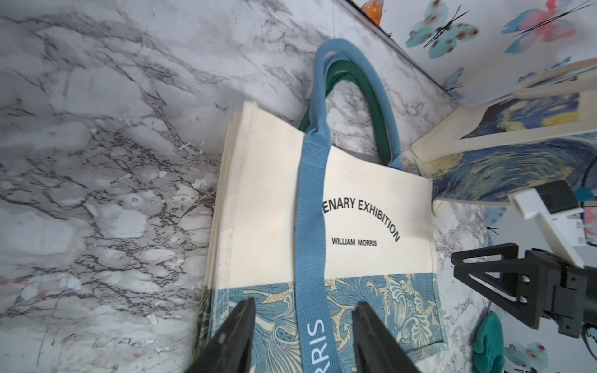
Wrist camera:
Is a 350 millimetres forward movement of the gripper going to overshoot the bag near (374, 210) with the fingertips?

Yes.

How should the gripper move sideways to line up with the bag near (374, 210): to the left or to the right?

Right.

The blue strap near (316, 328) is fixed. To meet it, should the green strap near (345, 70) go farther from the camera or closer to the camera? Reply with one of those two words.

Closer.

